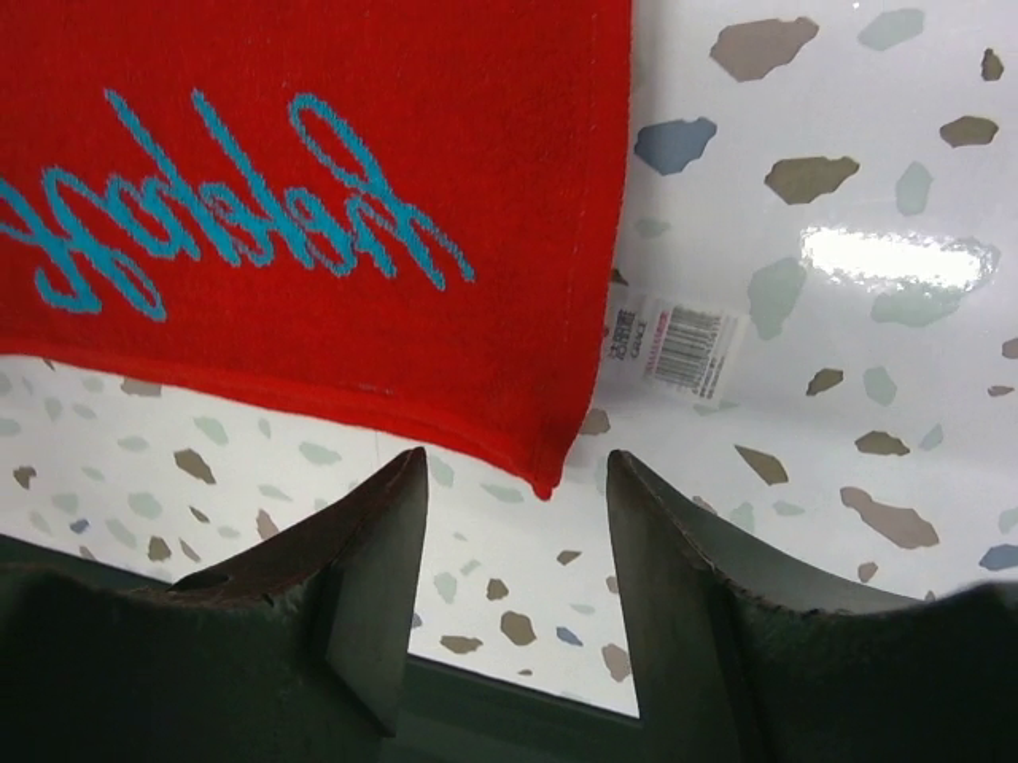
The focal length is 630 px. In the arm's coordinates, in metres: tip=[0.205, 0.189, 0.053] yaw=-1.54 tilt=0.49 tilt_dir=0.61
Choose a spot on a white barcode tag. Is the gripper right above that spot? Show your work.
White barcode tag: at (665, 345)
Going straight down, the gripper lands at: (553, 397)
Error right in the picture: about 0.030 m
Error up in the picture: about 0.016 m
Picture right, in the arm's axes = (cos(yaw), sin(yaw)) = (cos(-1.54), sin(-1.54)) = (0.031, -1.000)
Picture up, in the arm's axes = (-sin(yaw), cos(yaw)) = (1.000, 0.031)
Move = error right * picture right + error up * picture up = 0.030 * (0.031, -1.000) + 0.016 * (1.000, 0.031) = (0.017, -0.030) m
Target = tip + move = (0.205, 0.189) + (0.017, -0.030) = (0.222, 0.159) m
Length of the move = sqrt(0.017^2 + (-0.030)^2) = 0.034 m
Lined up (within 0.02 m)? 0.034 >= 0.02, so no
